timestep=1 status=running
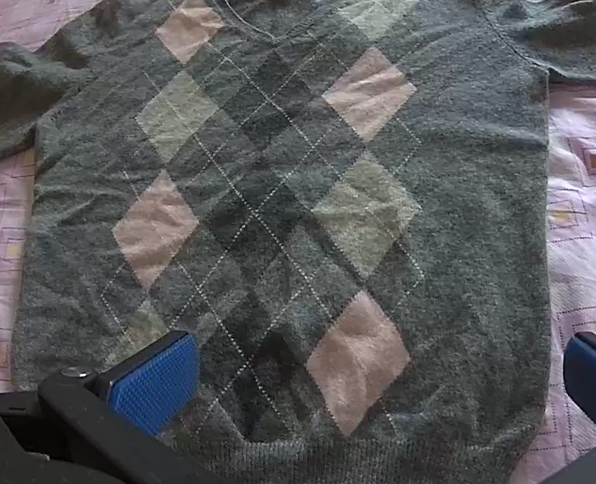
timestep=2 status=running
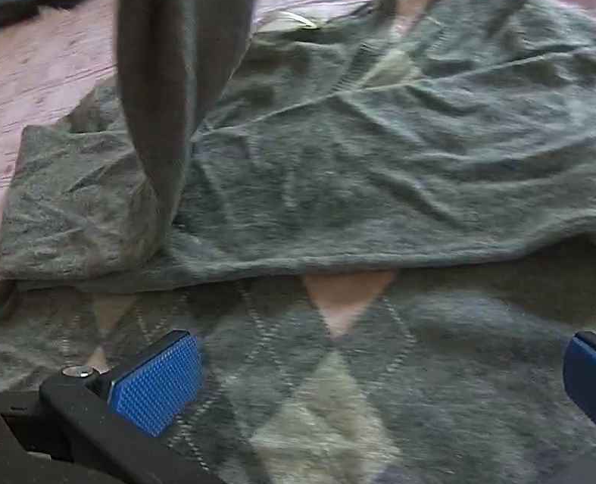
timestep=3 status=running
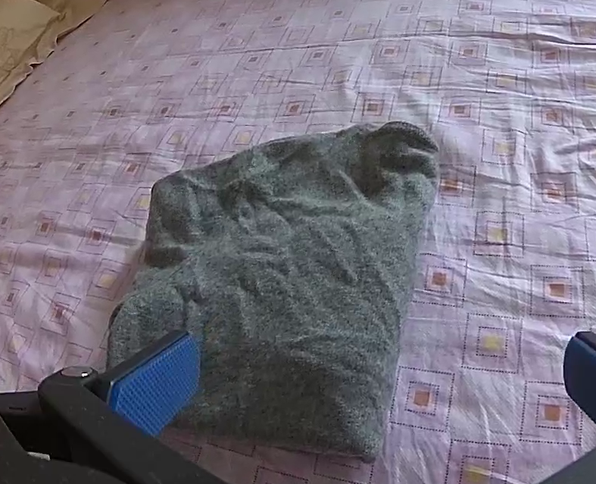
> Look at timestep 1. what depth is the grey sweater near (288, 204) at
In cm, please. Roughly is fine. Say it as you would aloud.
Thirty-seven centimetres.
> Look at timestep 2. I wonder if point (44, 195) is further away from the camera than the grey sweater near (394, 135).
Yep.
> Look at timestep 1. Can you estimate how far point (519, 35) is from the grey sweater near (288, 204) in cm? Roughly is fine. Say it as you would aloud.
Twenty-three centimetres.
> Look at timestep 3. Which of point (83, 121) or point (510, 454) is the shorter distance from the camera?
Point (510, 454).
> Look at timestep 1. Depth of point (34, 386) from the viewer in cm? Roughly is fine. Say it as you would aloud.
Thirty-five centimetres.
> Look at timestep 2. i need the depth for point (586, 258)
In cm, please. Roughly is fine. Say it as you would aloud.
Twenty-three centimetres.
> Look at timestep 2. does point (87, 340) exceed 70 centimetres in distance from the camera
Nope.
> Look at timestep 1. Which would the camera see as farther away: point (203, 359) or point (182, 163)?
Point (182, 163).
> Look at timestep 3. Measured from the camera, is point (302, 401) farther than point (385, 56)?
Nope.
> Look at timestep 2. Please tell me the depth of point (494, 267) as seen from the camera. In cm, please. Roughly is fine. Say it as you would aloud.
Twenty-five centimetres.
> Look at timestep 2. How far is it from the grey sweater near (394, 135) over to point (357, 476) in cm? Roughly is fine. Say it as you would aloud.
Eighteen centimetres.
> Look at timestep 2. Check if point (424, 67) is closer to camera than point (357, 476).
Nope.
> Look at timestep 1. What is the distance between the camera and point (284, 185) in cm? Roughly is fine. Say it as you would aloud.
Thirty-eight centimetres.
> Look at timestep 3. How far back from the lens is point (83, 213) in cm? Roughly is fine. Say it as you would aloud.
Fifty-four centimetres.
